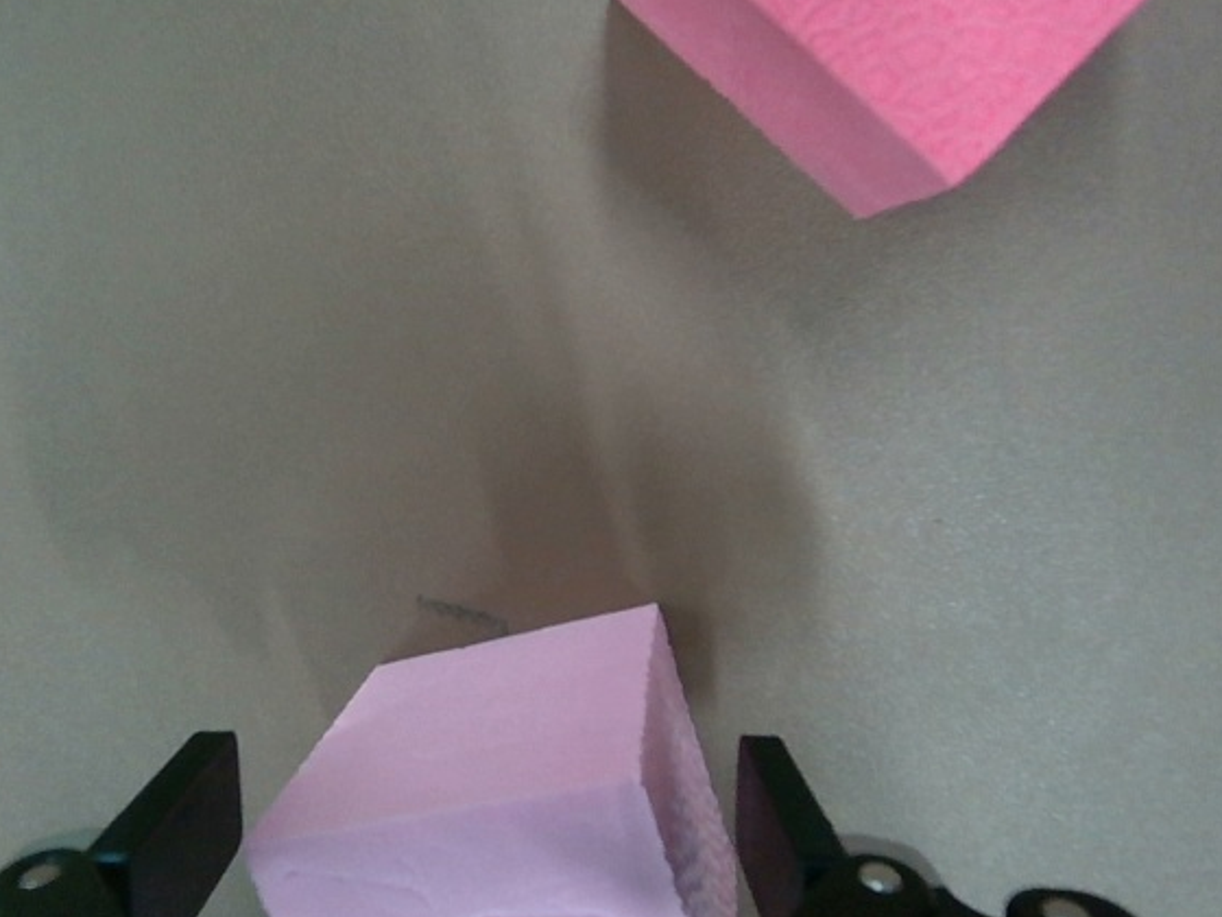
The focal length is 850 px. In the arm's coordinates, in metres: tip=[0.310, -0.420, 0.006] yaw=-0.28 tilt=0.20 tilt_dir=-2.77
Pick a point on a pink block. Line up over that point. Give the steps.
Pink block: pixel (887, 51)
Going straight down, the gripper lands at: (488, 782)
Offset right in the image ≈ 0.057 m
Offset up in the image ≈ 0.119 m
Image right, in the arm's axes = (cos(yaw), sin(yaw)) = (cos(-0.28), sin(-0.28)) = (0.961, -0.276)
Image up, in the arm's axes = (-sin(yaw), cos(yaw)) = (0.276, 0.961)
Move = offset right · image right + offset up · image up = 0.057 · (0.961, -0.276) + 0.119 · (0.276, 0.961) = (0.088, 0.099) m
Goal = tip + move = (0.310, -0.420) + (0.088, 0.099) = (0.398, -0.321) m
Length of the move = √(0.088² + 0.099²) = 0.132 m
Lined up before the move (within 0.02 m)? 0.132 ≥ 0.02, so no
